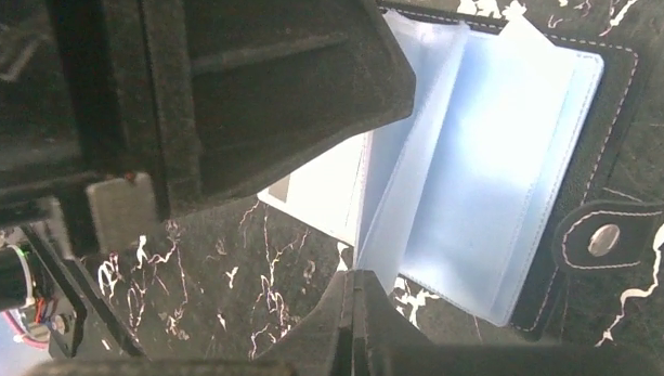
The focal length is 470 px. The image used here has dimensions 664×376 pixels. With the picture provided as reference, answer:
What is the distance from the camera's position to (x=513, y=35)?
151mm

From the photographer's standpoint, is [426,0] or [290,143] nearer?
[290,143]

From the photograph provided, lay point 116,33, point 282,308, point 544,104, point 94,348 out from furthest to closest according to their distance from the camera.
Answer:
point 94,348
point 282,308
point 544,104
point 116,33

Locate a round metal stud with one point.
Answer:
[603, 240]

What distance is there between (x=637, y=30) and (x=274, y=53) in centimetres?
11.1

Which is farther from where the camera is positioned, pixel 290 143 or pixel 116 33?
pixel 290 143

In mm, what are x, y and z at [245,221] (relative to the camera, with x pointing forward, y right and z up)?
(266, -48, -19)

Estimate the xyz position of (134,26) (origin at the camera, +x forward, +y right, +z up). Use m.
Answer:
(0.067, -0.027, 0.022)

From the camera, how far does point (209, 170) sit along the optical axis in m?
0.089

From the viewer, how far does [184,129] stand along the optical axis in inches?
2.99

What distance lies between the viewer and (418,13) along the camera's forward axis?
181 mm

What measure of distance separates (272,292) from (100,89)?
7.95 inches

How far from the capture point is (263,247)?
25.7 cm

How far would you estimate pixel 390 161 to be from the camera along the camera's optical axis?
167 millimetres

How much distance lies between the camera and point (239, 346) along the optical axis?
28.4 centimetres

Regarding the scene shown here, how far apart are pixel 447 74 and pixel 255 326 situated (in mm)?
183

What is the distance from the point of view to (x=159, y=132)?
0.073 meters

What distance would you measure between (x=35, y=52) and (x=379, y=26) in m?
0.077
